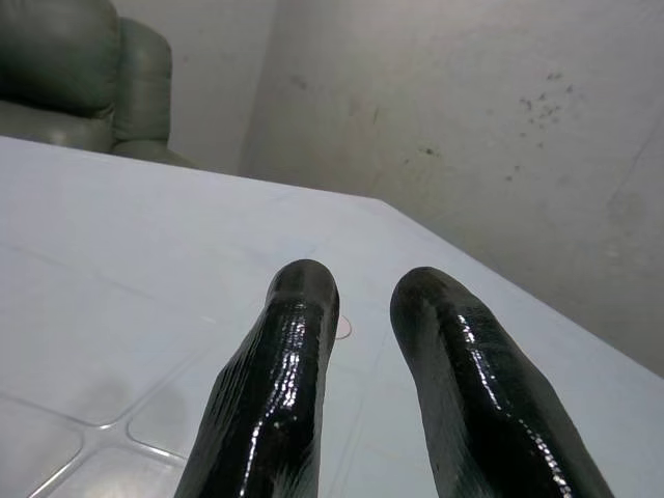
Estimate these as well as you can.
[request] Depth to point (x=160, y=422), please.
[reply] That's 214 mm.
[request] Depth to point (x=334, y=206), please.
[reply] That's 741 mm.
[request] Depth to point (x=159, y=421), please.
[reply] That's 214 mm.
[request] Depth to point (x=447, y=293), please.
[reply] That's 83 mm.
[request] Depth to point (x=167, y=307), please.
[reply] That's 303 mm.
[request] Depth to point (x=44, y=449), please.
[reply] That's 182 mm.
